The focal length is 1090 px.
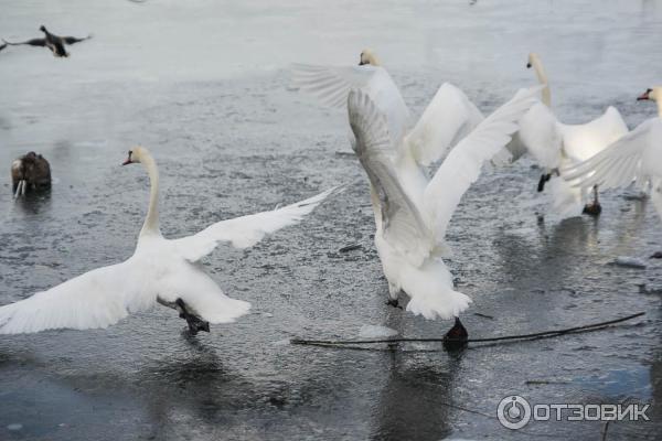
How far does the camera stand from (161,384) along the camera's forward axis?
584 cm

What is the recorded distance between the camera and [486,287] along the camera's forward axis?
729cm

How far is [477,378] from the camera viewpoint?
5.84 meters

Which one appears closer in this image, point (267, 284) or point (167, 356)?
point (167, 356)

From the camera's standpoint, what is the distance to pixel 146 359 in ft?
20.2

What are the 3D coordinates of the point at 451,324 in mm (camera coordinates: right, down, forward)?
(735, 634, 6621)

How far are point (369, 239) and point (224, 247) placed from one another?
1.10 meters

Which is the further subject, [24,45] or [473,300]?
[24,45]

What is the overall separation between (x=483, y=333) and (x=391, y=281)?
0.67 metres

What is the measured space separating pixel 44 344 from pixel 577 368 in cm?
307

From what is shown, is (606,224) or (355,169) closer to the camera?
(606,224)

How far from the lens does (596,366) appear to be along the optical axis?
5934 millimetres

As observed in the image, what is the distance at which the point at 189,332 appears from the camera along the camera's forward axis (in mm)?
6574

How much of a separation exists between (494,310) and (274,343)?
1.45 metres

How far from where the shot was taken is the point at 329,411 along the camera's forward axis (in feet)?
18.0

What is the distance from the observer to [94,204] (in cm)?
928

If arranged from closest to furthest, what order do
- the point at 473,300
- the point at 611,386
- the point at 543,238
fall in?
the point at 611,386 → the point at 473,300 → the point at 543,238

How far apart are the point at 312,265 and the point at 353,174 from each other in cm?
248

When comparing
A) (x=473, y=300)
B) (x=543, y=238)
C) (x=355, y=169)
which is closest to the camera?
(x=473, y=300)

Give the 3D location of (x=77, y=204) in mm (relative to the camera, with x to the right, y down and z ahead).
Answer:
(-2159, -136, 9281)

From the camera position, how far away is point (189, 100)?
526 inches

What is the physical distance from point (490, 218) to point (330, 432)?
3.90m

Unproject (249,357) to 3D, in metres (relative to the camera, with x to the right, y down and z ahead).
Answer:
(-0.46, 0.78, 6.18)
